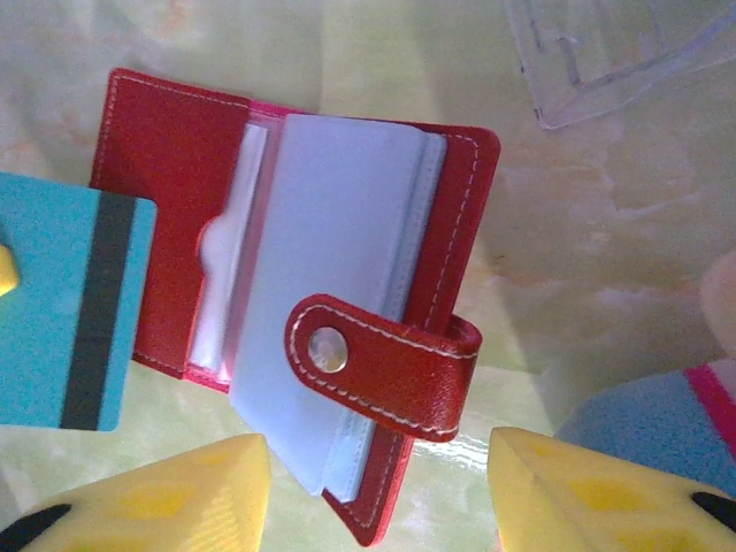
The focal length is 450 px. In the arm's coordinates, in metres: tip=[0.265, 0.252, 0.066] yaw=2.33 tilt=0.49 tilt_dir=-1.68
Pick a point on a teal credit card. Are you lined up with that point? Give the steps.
Teal credit card: pixel (69, 304)
Where the gripper would land: (388, 440)
Offset right in the picture ≈ -0.122 m
Offset up in the picture ≈ 0.025 m
Picture right, in the arm's axes = (cos(yaw), sin(yaw)) = (cos(2.33), sin(2.33)) = (-0.688, 0.725)
Picture up, in the arm's axes = (-sin(yaw), cos(yaw)) = (-0.725, -0.688)
Move = offset right · picture right + offset up · picture up = -0.122 · (-0.688, 0.725) + 0.025 · (-0.725, -0.688) = (0.066, -0.106) m
Goal = tip + move = (0.265, 0.252) + (0.066, -0.106) = (0.331, 0.146) m
Distance to move = √(0.066² + (-0.106)²) = 0.125 m
Lined up (within 0.02 m)? 0.125 ≥ 0.02, so no
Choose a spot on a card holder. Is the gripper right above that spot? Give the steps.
Card holder: pixel (162, 151)
Where the gripper would land: (388, 440)
Offset right in the picture ≈ -0.096 m
Offset up in the picture ≈ 0.079 m
Picture right, in the arm's axes = (cos(yaw), sin(yaw)) = (cos(2.33), sin(2.33)) = (-0.688, 0.725)
Picture up, in the arm's axes = (-sin(yaw), cos(yaw)) = (-0.725, -0.688)
Move = offset right · picture right + offset up · picture up = -0.096 · (-0.688, 0.725) + 0.079 · (-0.725, -0.688) = (0.009, -0.124) m
Goal = tip + move = (0.265, 0.252) + (0.009, -0.124) = (0.274, 0.128) m
Distance to move = √(0.009² + (-0.124)²) = 0.124 m
Lined up (within 0.02 m)? 0.124 ≥ 0.02, so no
